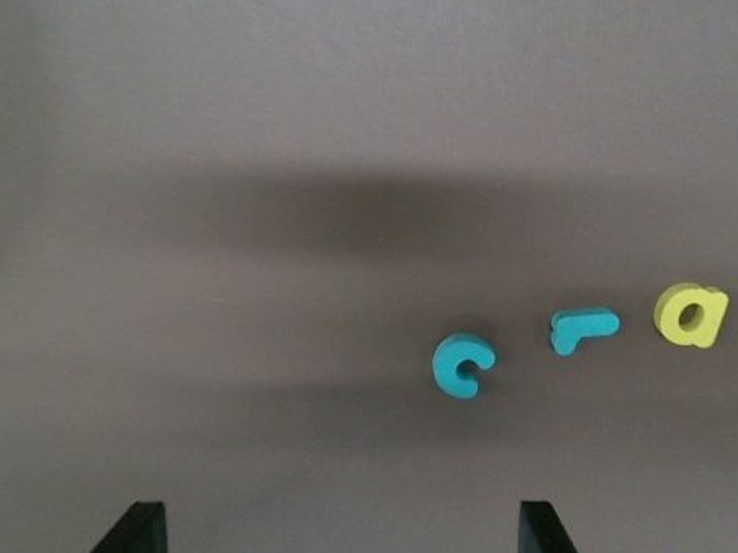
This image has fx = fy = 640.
Should a centred tool travel away from or towards the right side of the frame to grab the yellow letter?
=> towards
To move the yellow letter to the centre of the picture, should it be slid left or right?
=> left
